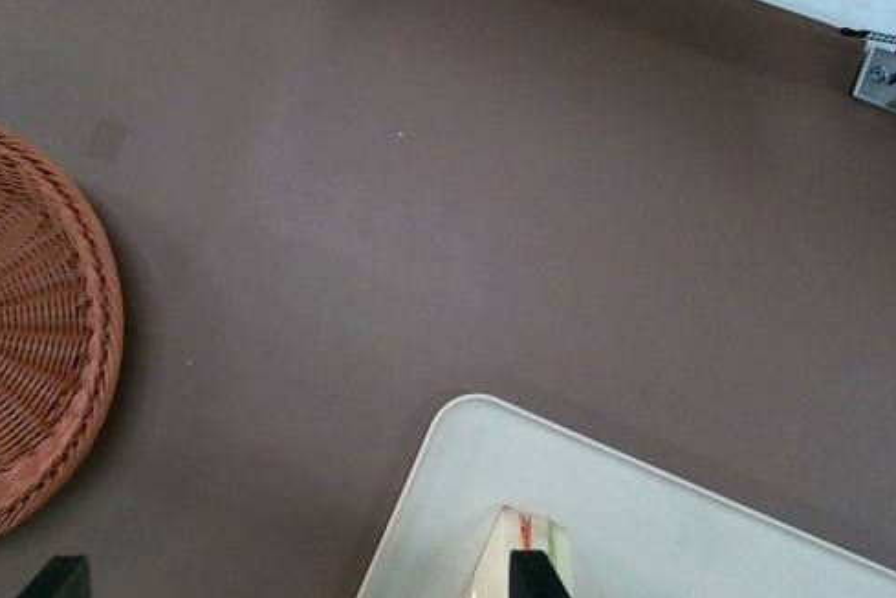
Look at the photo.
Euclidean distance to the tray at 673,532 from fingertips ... 407 millimeters.
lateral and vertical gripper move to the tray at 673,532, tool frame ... Right: 235 millimeters, down: 155 millimeters.
